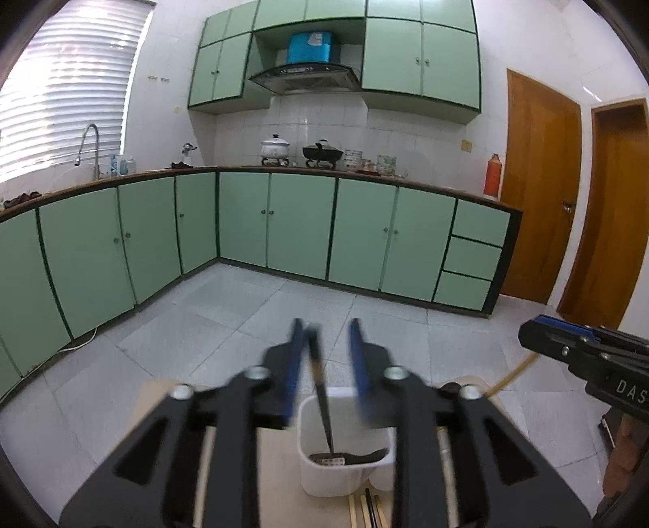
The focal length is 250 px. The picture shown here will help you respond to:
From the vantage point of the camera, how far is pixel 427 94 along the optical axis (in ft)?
3.841

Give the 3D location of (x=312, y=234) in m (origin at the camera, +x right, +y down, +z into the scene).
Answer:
(-0.086, -0.206, 1.627)

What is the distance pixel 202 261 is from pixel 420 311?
160.9 cm

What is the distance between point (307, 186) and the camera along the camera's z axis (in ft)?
4.989

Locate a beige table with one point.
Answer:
[280,479]

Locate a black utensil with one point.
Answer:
(323, 402)

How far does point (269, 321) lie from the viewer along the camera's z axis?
1.301 metres

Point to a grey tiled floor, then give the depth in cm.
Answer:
(243,317), 130.4 cm

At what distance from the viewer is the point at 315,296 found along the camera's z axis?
1603 mm

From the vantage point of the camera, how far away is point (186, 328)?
1128 millimetres

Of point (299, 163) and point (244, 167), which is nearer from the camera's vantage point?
point (244, 167)

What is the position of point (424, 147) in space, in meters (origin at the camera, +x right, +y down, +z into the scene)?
(0.765, -0.929, 1.685)

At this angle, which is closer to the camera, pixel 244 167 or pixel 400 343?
pixel 400 343

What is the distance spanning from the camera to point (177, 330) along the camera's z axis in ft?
3.612

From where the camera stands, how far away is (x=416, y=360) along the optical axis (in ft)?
3.608

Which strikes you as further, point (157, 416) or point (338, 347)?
point (338, 347)

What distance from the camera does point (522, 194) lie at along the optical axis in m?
1.525

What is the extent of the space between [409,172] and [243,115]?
5.327 feet

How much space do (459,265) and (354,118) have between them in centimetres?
138.1

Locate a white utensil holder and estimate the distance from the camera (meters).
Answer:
(343, 470), 0.130 meters

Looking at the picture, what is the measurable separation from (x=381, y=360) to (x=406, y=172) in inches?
72.13
